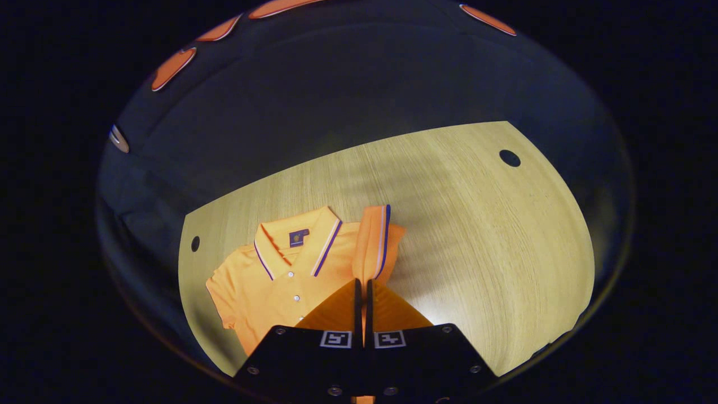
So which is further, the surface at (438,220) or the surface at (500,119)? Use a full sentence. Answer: Between the surface at (500,119) and the surface at (438,220), the one that lies farther from the camera is the surface at (500,119).
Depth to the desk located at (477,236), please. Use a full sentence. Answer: The estimated depth of the desk located at (477,236) from the camera is 24.0 cm.
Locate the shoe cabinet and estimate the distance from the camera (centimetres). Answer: I'd need a view that shows the shoe cabinet, and this one doesn't.
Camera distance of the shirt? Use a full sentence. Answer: The shirt has a depth from the camera of 26.7 cm.
